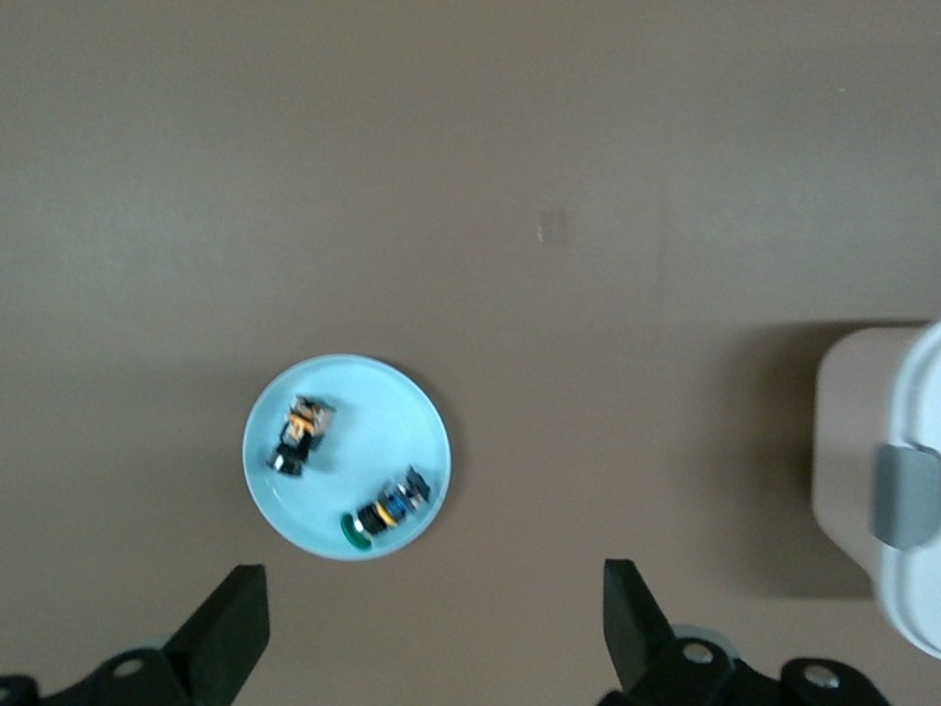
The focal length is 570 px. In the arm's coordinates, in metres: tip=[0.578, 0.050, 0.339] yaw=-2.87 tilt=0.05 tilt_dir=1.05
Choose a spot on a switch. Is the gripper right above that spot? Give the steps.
Switch: at (302, 430)
Spot straight below the gripper: (478, 379)
Offset right in the picture ≈ -0.155 m
Offset up in the picture ≈ -0.039 m
Picture right, in the arm's axes = (cos(yaw), sin(yaw)) = (cos(-2.87), sin(-2.87)) = (-0.963, -0.268)
Picture up, in the arm's axes = (-sin(yaw), cos(yaw)) = (0.268, -0.963)
Move = offset right × picture right + offset up × picture up = -0.155 × (-0.963, -0.268) + (-0.039) × (0.268, -0.963) = (0.139, 0.079) m
Target = tip + move = (0.578, 0.050) + (0.139, 0.079) = (0.717, 0.129) m
Length of the move = √(0.139² + 0.079²) = 0.160 m
Lined up (within 0.02 m)? 0.160 ≥ 0.02, so no
